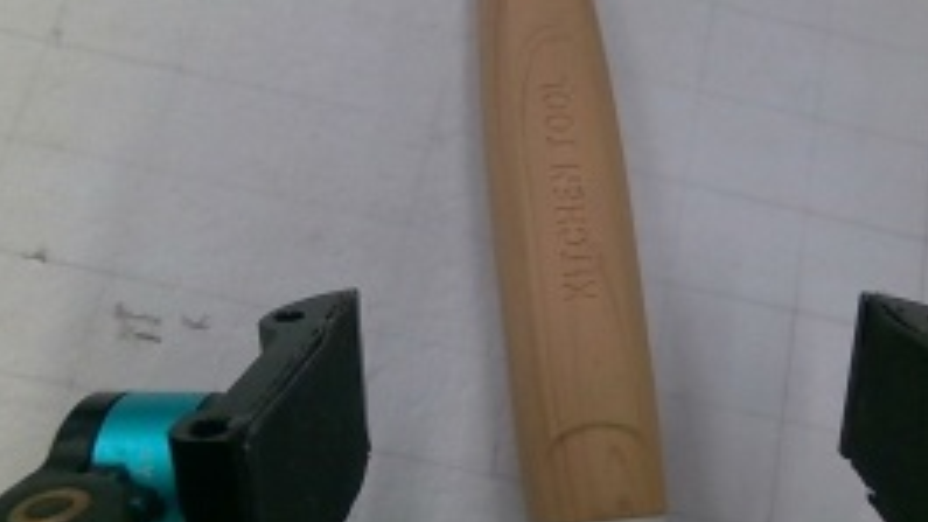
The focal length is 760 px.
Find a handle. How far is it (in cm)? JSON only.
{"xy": [555, 162], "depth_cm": 12.1}
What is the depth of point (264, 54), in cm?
14.1
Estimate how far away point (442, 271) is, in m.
0.135
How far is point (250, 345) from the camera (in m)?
0.129
